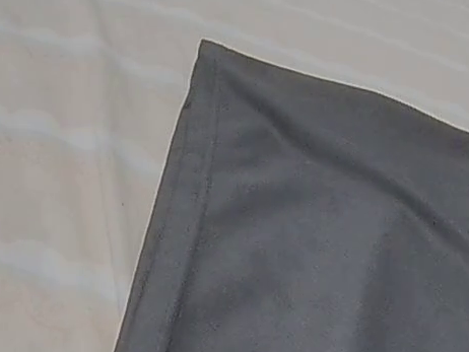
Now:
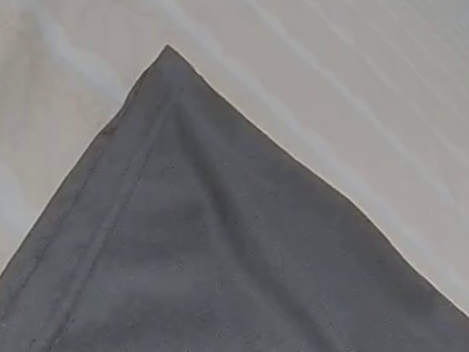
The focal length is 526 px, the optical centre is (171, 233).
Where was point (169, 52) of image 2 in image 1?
[205, 43]
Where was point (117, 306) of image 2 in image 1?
[235, 197]
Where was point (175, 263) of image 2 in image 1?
[263, 164]
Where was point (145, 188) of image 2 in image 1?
[225, 128]
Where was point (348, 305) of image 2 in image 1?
[400, 158]
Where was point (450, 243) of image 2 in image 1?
out of view
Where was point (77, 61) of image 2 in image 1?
[149, 74]
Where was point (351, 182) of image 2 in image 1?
[377, 84]
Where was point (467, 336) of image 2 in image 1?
out of view
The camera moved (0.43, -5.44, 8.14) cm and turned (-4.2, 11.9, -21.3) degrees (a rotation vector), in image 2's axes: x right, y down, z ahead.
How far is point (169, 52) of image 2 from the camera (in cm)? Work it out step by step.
Match in image 1: (205, 43)
Lens distortion: too large to triangulate
Estimated depth ~ 21.8 cm
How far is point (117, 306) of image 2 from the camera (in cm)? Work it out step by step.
Match in image 1: (235, 197)
Lens distortion: small
Corrected for the turn = (235, 197) rotated by (4.2, -11.9, 21.3) degrees = (144, 165)
Shift in y = 165 - 306 = -141 px
Pixels from centre = 165 - 233 = -68 px
Depth = (focal length * move down - pixels from centre * move ahead) / shift = (526 * (-5.44) - (-68) * 8.14) / (-141) = (-2861.44 - (-553.52)) / (-141) = -2307.92 / (-141) = 16.4 cm
